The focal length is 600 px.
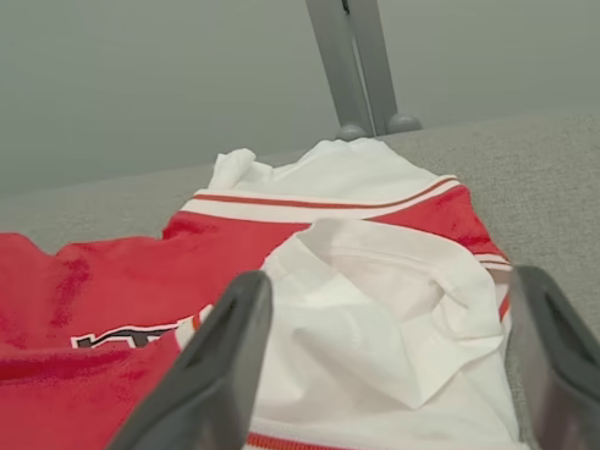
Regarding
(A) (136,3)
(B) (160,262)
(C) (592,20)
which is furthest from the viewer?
(A) (136,3)

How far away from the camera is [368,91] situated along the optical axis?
718mm

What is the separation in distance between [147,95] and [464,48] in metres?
0.38

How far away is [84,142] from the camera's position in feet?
2.68

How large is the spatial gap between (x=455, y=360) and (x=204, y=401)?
0.14 metres

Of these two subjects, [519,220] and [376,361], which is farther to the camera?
[519,220]

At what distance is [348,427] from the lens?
0.600 ft

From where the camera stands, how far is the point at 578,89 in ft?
2.19

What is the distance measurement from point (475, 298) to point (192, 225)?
175mm

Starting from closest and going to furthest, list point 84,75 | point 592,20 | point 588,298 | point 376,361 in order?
1. point 376,361
2. point 588,298
3. point 592,20
4. point 84,75

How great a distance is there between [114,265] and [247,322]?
0.26 metres

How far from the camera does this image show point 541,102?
0.68 metres

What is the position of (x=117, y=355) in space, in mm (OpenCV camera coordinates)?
(-75, 55, 260)

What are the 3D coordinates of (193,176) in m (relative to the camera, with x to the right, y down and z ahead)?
(-0.076, -0.035, 0.452)

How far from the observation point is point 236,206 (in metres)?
0.34

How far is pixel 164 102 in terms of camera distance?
763mm

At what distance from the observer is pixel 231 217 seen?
13.21 inches

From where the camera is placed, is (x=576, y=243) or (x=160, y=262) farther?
(x=160, y=262)

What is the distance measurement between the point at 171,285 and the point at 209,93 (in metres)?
0.47

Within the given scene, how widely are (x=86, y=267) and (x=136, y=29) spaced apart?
448 mm

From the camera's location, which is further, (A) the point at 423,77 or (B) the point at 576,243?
(A) the point at 423,77

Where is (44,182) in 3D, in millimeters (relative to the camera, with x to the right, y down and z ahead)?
(-346, -57, 867)

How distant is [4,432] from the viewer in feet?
0.74
